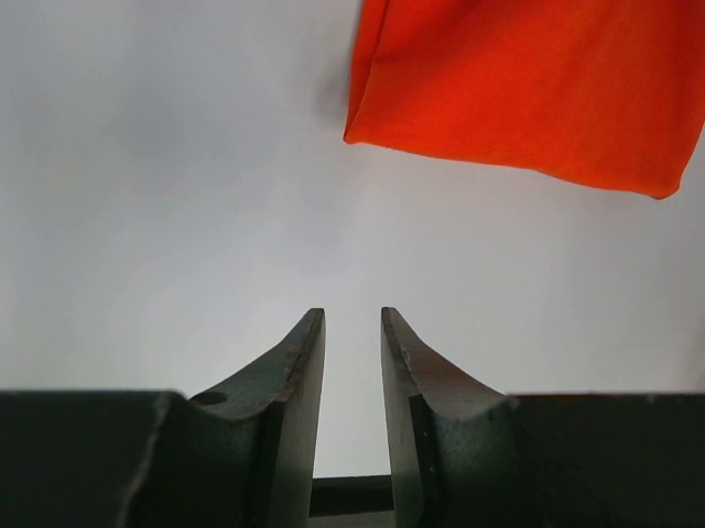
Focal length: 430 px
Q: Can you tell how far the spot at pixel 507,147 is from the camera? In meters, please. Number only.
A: 0.216
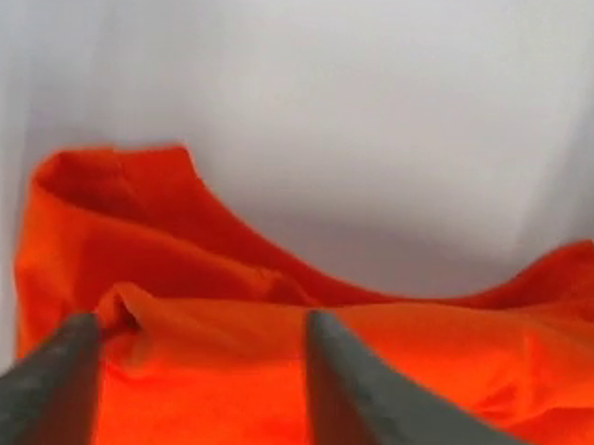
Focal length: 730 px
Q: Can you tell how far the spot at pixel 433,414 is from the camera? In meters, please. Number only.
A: 0.095
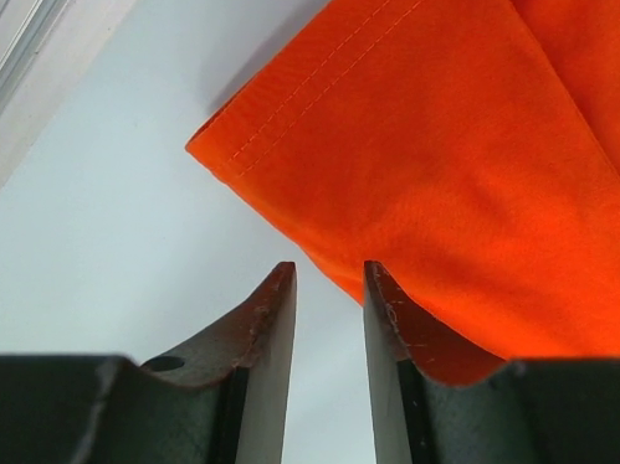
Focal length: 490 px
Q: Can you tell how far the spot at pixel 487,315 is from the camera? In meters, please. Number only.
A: 0.184
